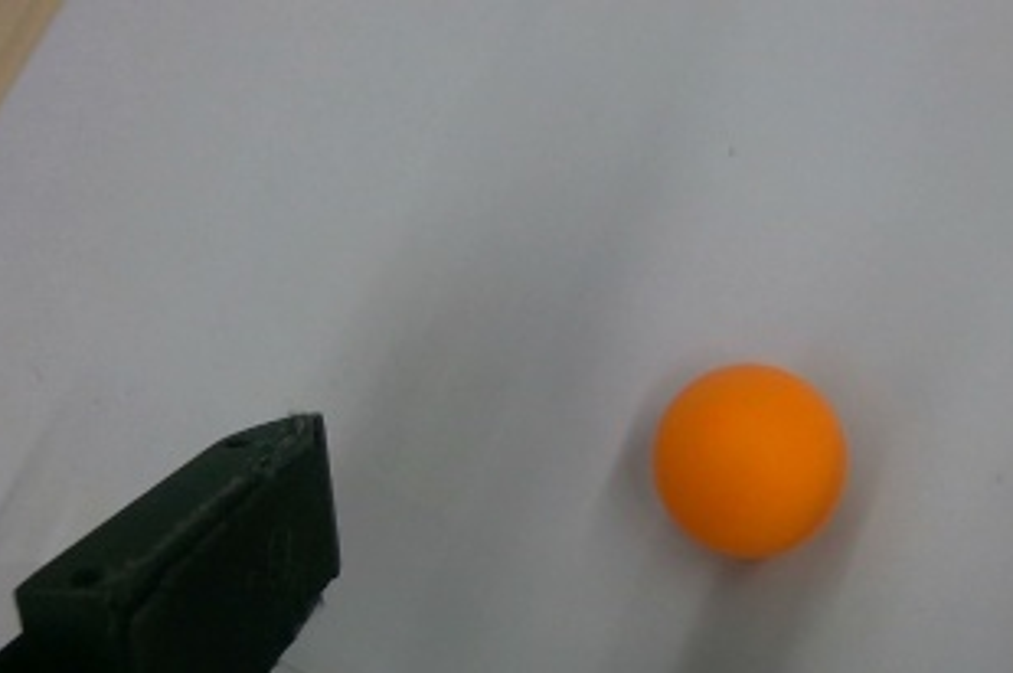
Input: Tell me how wide the orange ball is.
A) 1.0 cm
B) 1.9 cm
C) 3.7 cm
Output: C) 3.7 cm
